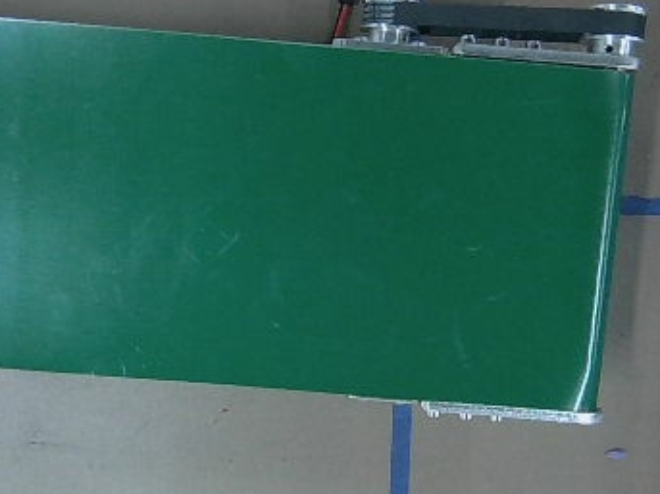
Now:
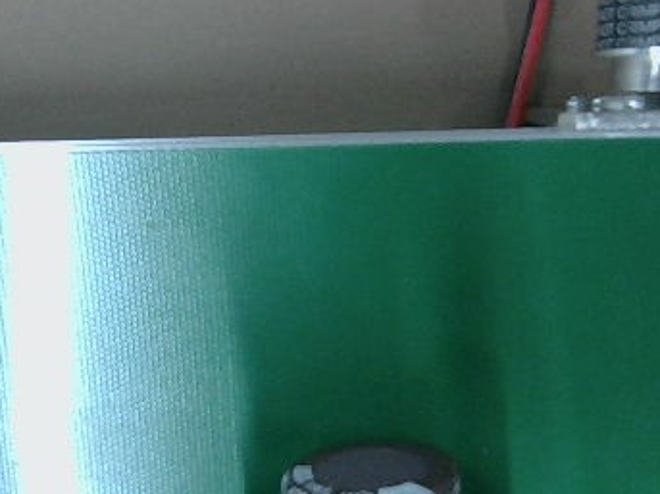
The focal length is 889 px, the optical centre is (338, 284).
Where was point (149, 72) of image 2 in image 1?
[150, 19]
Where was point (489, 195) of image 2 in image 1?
[303, 68]
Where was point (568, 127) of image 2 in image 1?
[338, 46]
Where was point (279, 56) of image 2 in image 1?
[217, 19]
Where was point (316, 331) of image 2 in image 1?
[226, 121]
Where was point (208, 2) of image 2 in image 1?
out of view
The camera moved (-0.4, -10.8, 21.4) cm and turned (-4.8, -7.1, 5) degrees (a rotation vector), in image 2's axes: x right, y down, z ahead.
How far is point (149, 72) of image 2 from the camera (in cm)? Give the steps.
Same point in image 1: (150, 19)
Lens distortion: small
Corrected for the turn = (150, 19) rotated by (4.8, 7.1, -5) degrees = (233, -45)
Disparity in y = -45 - 72 = -117 px
Pixels from centre = -45 - 284 = -329 px
Depth = (focal length · move down - pixels from centre · move ahead) / disparity = (889 · (-10.8) - (-329) · 21.4) / (-117) = (-9601.2 - (-7040.6)) / (-117) = -2560.6 / (-117) = 21.9 cm
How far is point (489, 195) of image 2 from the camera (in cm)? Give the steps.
Same point in image 1: (303, 68)
Lens distortion: small
Corrected for the turn = (303, 68) rotated by (4.8, 7.1, -5) degrees = (391, -14)
Disparity in y = -14 - 195 = -209 px
Pixels from centre = -14 - 284 = -298 px
Depth = (focal length · move down - pixels from centre · move ahead) / disparity = (889 · (-10.8) - (-298) · 21.4) / (-209) = (-9601.2 - (-6377.2)) / (-209) = -3224 / (-209) = 15.4 cm
